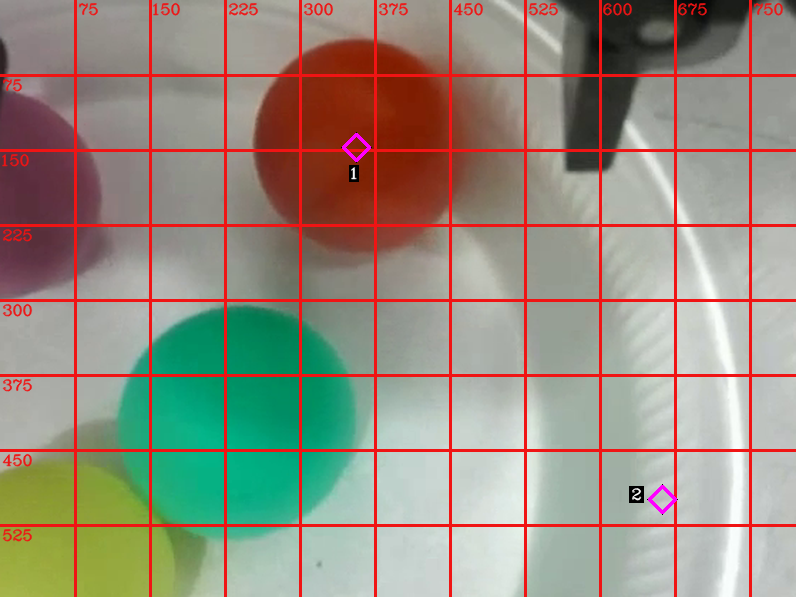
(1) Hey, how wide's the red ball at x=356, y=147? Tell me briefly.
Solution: 1.6 inches wide.
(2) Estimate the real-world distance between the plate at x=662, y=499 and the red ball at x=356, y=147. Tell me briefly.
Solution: The distance is about 3.2 inches.
